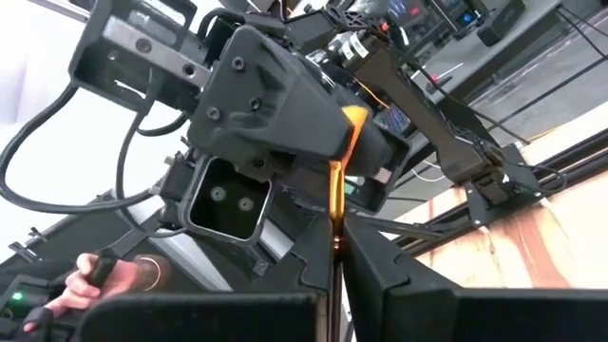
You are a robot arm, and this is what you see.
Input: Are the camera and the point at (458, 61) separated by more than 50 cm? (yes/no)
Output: yes
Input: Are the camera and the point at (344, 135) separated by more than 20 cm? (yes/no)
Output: no
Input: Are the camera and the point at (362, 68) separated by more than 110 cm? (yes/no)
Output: no
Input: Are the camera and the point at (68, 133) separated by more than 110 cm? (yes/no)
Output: yes
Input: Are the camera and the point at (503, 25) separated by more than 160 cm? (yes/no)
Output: no
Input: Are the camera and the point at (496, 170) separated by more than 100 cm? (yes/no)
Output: no
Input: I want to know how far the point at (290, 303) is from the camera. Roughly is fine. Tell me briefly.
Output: Roughly 3 cm from the viewpoint.
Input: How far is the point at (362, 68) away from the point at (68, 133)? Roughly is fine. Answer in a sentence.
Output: My estimate is 249 cm.
